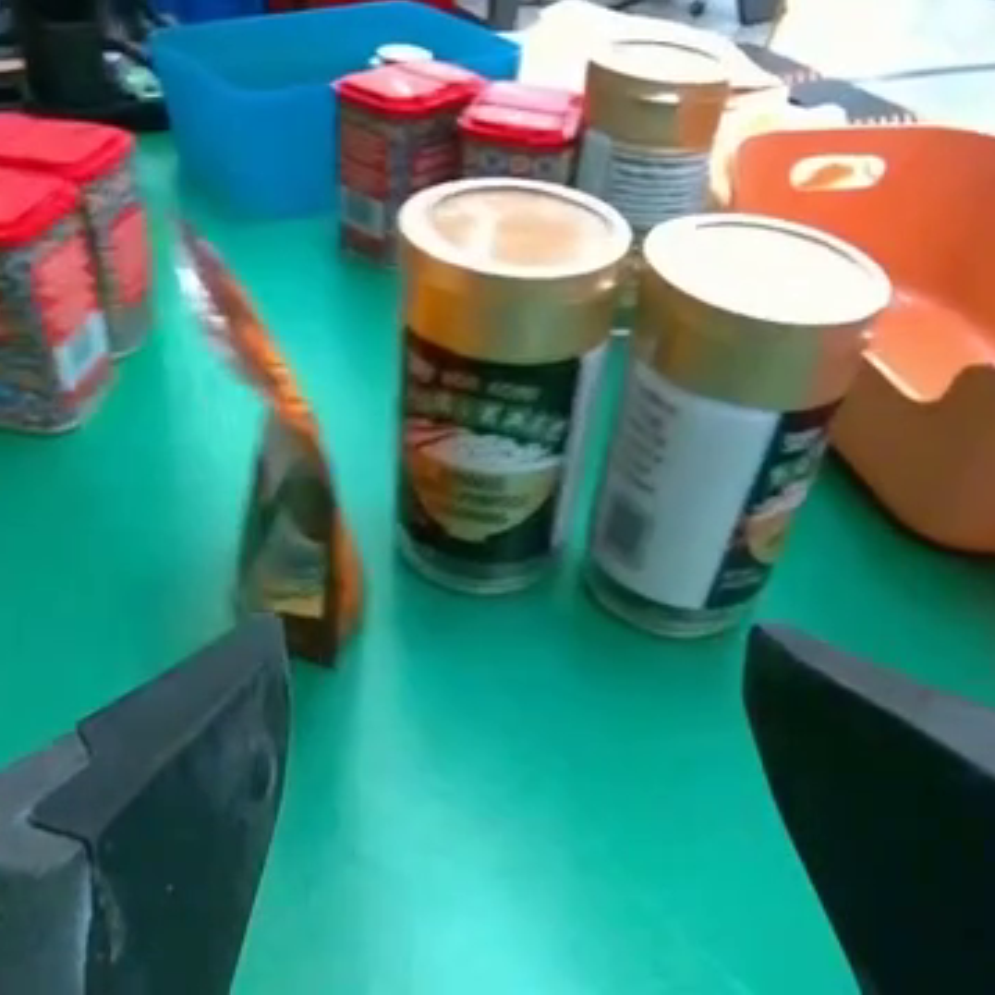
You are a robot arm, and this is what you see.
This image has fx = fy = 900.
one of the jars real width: 4.8 cm
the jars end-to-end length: 11.9 cm
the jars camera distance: 22.5 cm
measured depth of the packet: 22.4 cm
